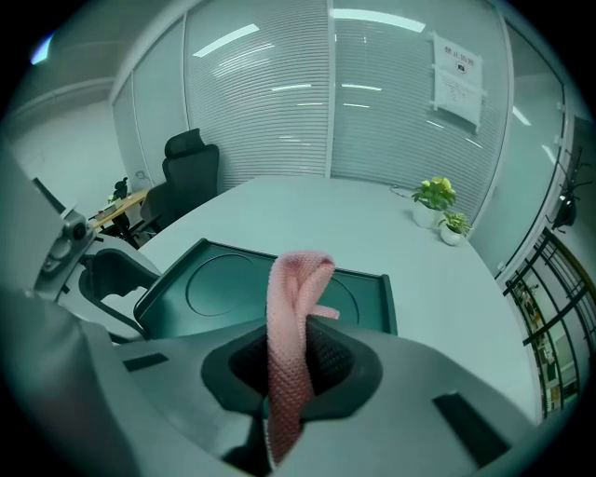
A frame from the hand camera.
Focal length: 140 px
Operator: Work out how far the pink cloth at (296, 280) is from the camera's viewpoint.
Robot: 9.7cm
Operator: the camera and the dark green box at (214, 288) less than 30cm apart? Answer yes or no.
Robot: Yes
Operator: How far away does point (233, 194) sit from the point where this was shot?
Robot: 57.4cm
